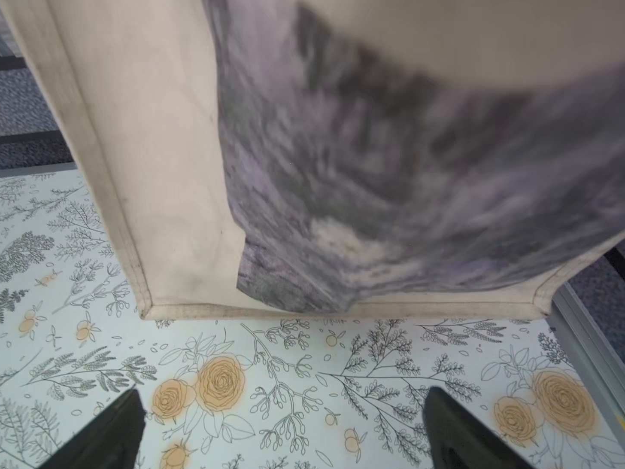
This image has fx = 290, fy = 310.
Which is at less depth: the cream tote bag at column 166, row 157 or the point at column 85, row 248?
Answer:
The cream tote bag at column 166, row 157.
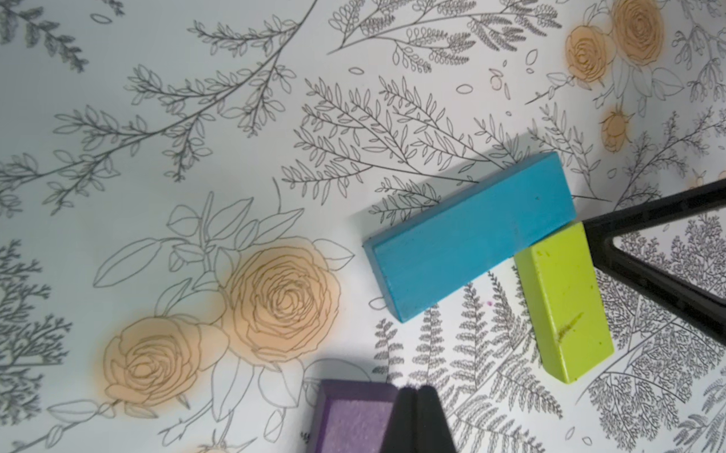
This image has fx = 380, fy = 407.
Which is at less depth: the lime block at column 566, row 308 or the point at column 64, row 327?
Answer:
The point at column 64, row 327.
